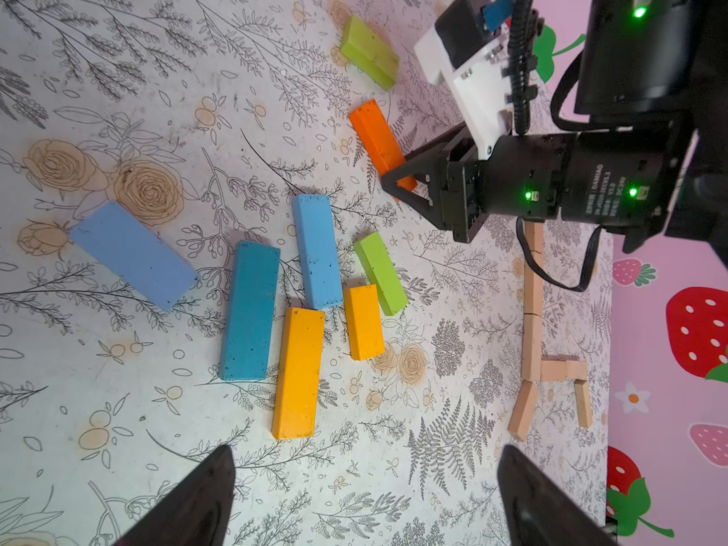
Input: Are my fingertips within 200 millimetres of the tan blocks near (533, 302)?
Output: no
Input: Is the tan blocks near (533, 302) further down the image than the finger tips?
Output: No.
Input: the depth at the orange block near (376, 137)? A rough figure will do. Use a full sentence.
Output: From the viewpoint of this photo, the orange block near (376, 137) is 287 millimetres away.
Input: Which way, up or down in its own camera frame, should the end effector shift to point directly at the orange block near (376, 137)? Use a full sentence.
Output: To be aimed dead at the orange block near (376, 137), I should move in my camera view up.
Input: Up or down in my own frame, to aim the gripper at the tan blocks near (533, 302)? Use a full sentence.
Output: In the gripper frame, pointing straight at the tan blocks near (533, 302) requires the gripper to move down.
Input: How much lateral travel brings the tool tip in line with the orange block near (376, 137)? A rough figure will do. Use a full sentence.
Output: The lateral move that lines the hand up with the orange block near (376, 137) is 6 millimetres right.
